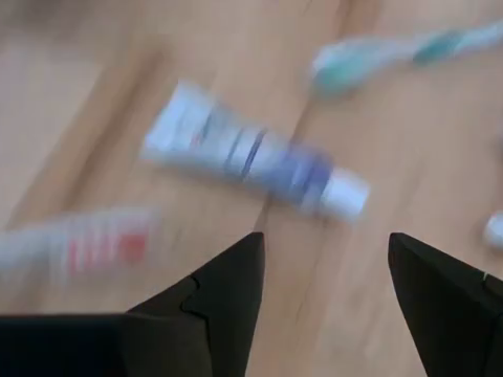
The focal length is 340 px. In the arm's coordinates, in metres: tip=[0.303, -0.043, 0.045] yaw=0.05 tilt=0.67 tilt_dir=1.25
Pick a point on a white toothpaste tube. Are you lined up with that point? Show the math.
White toothpaste tube: pixel (201, 137)
Spot straight below the gripper: (287, 262)
Gap right in the picture ≈ -0.042 m
Gap up in the picture ≈ 0.052 m
Picture right, in the arm's axes = (cos(yaw), sin(yaw)) = (cos(0.05), sin(0.05)) = (0.999, 0.050)
Picture up, in the arm's axes = (-sin(yaw), cos(yaw)) = (-0.050, 0.999)
Move = gap right × picture right + gap up × picture up = -0.042 × (0.999, 0.050) + 0.052 × (-0.050, 0.999) = (-0.045, 0.050) m
Goal = tip + move = (0.303, -0.043) + (-0.045, 0.050) = (0.258, 0.007) m
Distance to move = √((-0.045)² + 0.050²) = 0.067 m
Lined up (within 0.02 m)? 0.067 ≥ 0.02, so no
